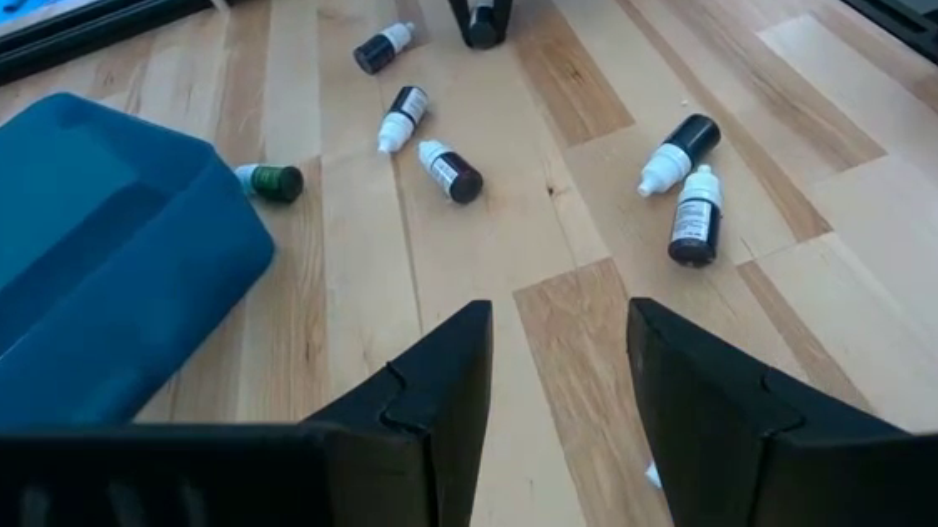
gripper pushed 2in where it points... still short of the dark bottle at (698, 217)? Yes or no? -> Yes
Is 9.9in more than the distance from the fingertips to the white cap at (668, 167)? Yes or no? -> Yes
